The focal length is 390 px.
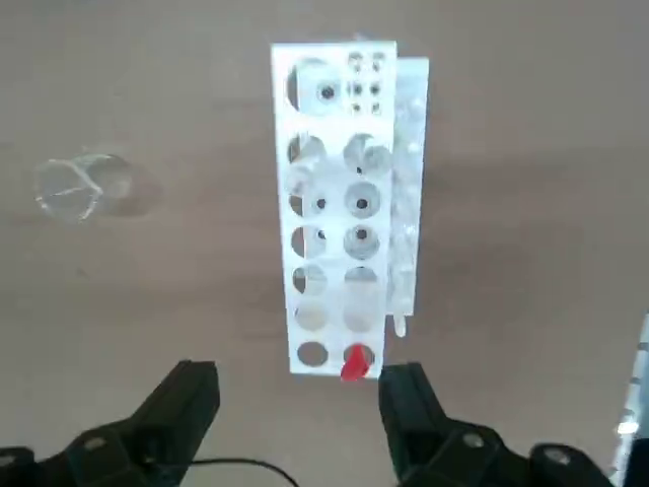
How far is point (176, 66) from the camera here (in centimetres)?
31.6

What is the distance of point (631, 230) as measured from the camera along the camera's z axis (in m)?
0.328

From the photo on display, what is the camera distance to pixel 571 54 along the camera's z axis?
286 mm

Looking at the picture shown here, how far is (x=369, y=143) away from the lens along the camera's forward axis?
22.8 cm

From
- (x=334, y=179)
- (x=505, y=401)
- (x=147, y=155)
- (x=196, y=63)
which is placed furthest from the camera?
(x=505, y=401)

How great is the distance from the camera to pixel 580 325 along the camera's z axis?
0.364 metres

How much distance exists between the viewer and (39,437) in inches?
19.26

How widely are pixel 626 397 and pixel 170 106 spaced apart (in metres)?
0.509

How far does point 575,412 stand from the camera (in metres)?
0.399

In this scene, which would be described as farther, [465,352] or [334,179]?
[465,352]

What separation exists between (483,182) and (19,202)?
0.428 m

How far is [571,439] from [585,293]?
17.5cm

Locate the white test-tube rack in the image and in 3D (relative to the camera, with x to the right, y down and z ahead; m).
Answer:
(339, 202), at (0.007, -0.028, 0.242)

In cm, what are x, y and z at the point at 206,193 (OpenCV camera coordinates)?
(-10.9, -4.9, 35.2)

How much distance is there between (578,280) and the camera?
348 mm

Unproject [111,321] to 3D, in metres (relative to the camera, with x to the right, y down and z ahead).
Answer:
(-0.230, 0.078, 0.413)

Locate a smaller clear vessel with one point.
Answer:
(77,188)

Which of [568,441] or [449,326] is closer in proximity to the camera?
[449,326]

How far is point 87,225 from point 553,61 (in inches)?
16.73
